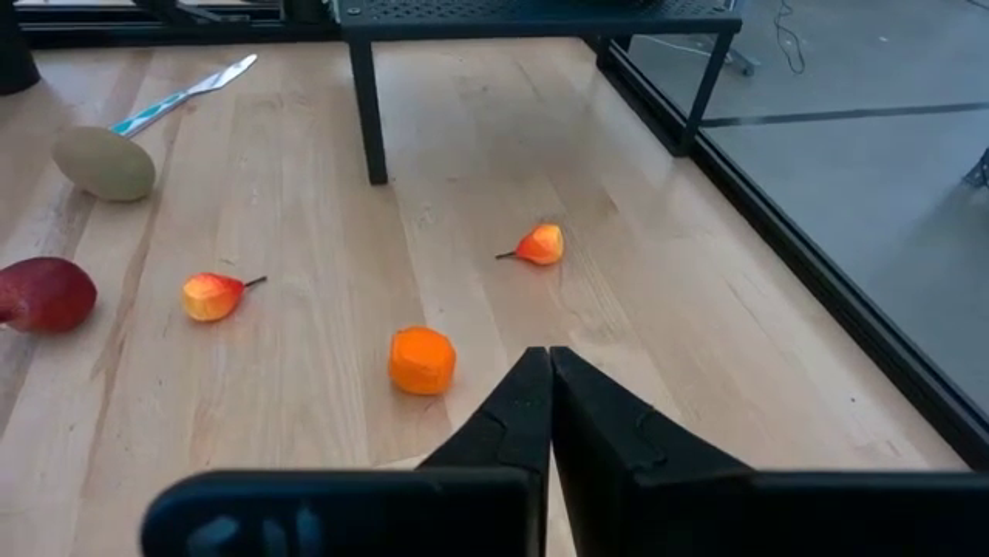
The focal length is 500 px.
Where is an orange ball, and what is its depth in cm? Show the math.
Position in the image: (424, 355)
Endpoints: (421, 327), (421, 393)
Size in the image = 393 - 327 = 66 px
Actual size: about 3.9 cm
Depth = focal length * actual size / size in the image = 500 * 3.9 / 66 = 29.5 cm
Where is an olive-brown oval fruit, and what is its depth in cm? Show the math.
Position in the image: (101, 160)
Endpoints: (90, 193), (119, 135)
Size in the image = sqrt((119 - 90)^2 + (193 - 135)^2) = 65 px
Actual size: about 5.1 cm
Depth = focal length * actual size / size in the image = 500 * 5.1 / 65 = 39.2 cm
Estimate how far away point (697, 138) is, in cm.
50.2
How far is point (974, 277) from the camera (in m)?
1.76
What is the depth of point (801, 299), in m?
0.39
